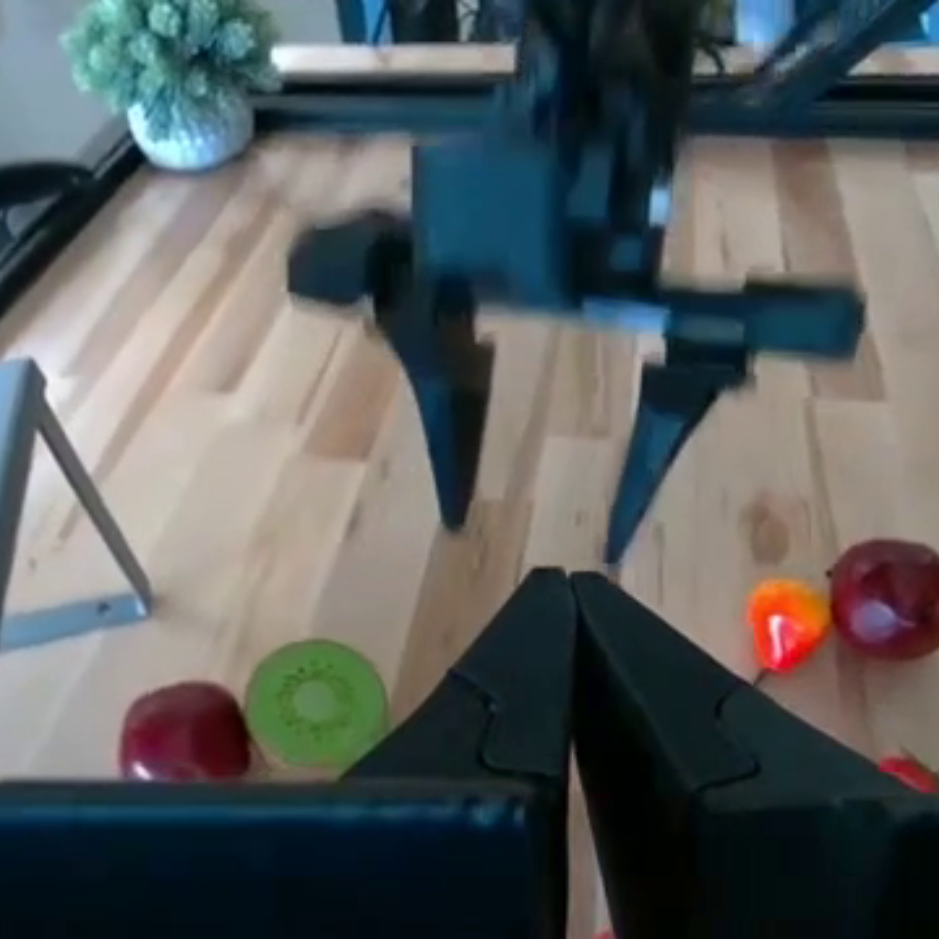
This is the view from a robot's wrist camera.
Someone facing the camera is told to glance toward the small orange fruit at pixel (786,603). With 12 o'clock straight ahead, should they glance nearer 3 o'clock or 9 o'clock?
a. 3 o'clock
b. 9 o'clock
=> b.
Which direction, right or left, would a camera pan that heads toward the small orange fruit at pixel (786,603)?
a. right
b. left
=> a.
